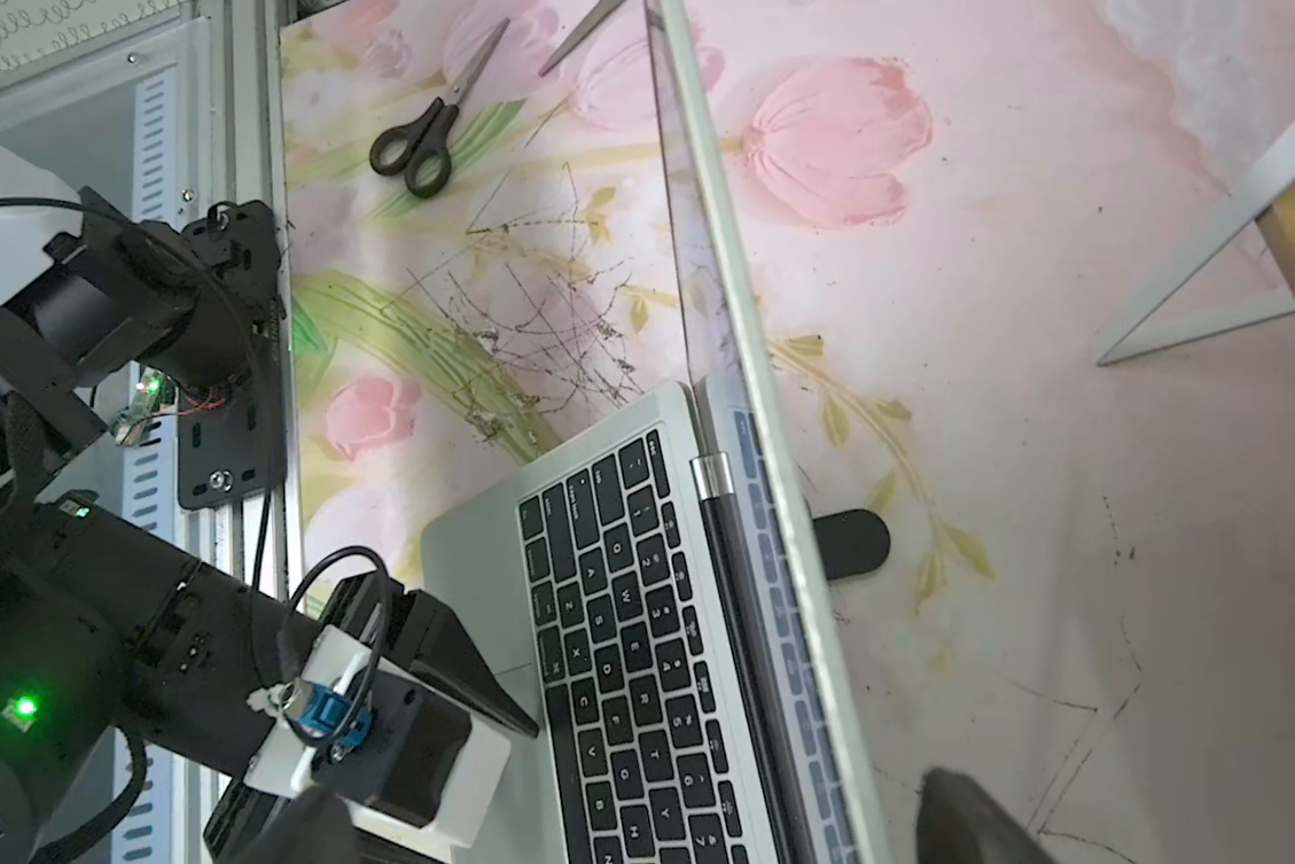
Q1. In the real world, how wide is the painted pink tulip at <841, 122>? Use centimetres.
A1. Around 10.7 cm.

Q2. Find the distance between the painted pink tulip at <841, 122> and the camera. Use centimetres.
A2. Around 46.9 cm.

